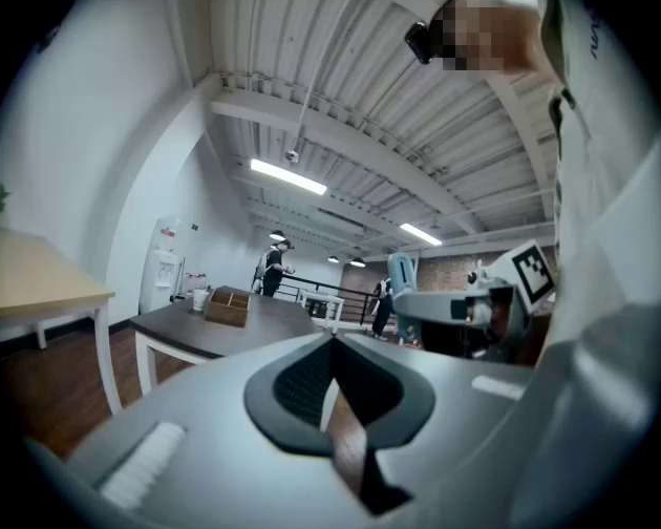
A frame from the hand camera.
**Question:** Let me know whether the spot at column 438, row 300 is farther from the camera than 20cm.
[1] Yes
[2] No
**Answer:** 2

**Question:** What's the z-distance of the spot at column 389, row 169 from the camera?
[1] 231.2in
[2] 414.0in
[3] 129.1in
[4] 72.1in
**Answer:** 4

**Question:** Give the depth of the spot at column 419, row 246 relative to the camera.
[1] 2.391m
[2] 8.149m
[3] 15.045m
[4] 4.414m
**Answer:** 4

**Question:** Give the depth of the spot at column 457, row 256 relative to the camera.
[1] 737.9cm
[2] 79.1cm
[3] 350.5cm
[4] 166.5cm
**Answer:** 3

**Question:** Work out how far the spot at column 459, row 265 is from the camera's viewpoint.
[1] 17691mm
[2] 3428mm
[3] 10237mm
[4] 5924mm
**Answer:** 2

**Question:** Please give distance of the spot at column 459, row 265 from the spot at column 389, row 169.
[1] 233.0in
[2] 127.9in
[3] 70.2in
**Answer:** 2

